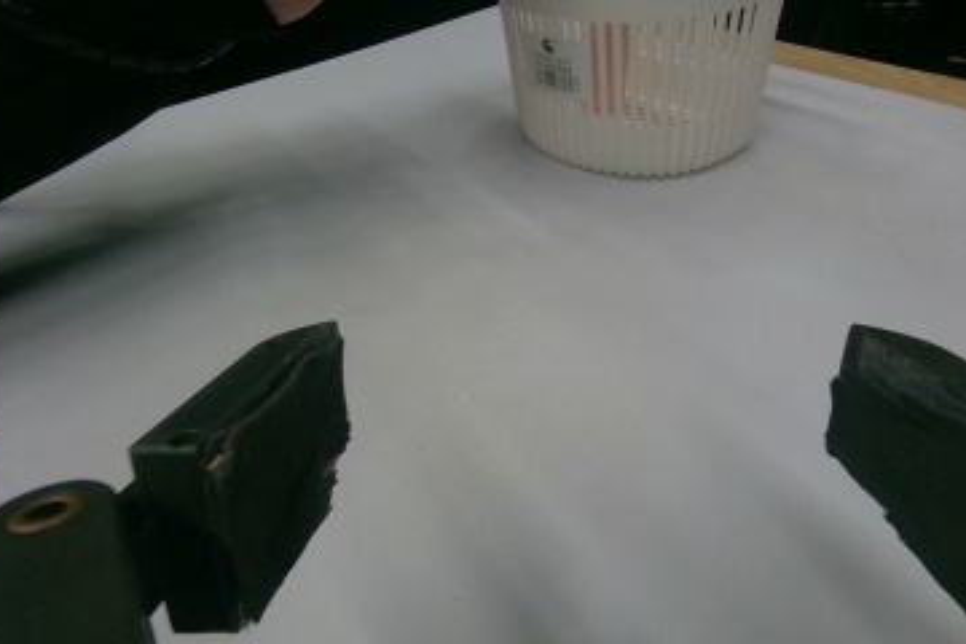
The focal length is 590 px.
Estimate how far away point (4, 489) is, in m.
0.208
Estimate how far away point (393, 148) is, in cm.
38.4
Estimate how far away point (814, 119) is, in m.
0.354
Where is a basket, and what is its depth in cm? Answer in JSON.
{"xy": [645, 81], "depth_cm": 28.4}
